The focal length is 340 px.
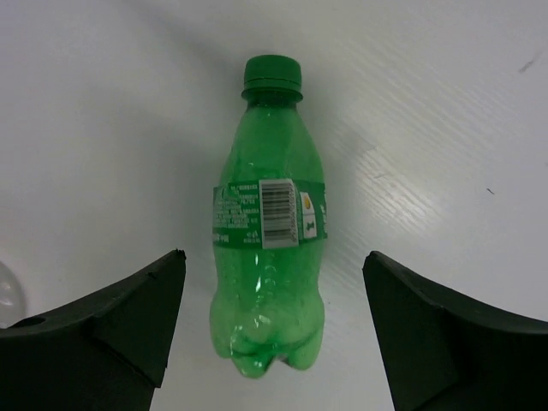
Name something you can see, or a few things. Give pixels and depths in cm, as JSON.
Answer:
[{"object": "green bottle", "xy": [270, 222], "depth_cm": 15.0}]

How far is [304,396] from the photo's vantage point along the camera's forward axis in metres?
0.243

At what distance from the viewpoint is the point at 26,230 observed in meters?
0.223

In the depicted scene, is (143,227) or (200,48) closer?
(200,48)

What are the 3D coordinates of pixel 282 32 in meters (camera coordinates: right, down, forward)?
(0.001, -0.097, 0.184)

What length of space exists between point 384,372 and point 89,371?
212 millimetres

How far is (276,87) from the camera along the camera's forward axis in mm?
164

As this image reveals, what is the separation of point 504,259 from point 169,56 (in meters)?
0.236

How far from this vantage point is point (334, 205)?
206 mm

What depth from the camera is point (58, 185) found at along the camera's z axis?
0.214 metres

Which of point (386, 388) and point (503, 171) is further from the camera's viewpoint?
point (386, 388)

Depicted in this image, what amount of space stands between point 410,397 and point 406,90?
155 millimetres

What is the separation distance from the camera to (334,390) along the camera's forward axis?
0.240 meters

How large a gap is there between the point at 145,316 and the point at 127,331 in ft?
0.042

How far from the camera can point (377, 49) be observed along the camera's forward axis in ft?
0.602

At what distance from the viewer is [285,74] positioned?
16.5cm

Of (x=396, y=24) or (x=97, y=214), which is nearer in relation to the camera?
(x=396, y=24)

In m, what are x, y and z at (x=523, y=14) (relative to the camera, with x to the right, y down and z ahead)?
(0.128, -0.102, 0.175)
